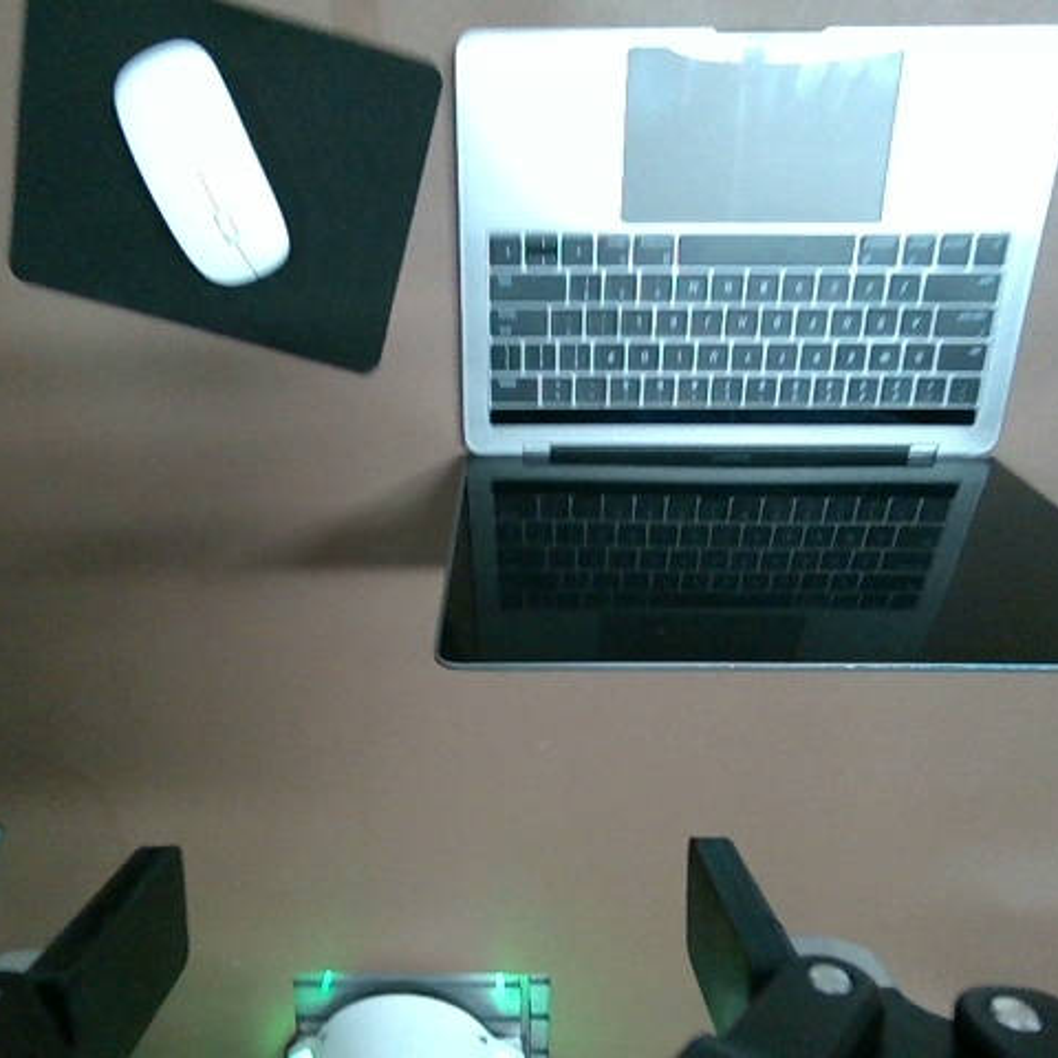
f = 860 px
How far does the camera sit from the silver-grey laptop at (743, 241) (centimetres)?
I'd estimate 44.1 centimetres.
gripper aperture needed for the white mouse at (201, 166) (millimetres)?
56 millimetres or so.
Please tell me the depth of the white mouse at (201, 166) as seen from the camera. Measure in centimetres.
I'd estimate 41.9 centimetres.
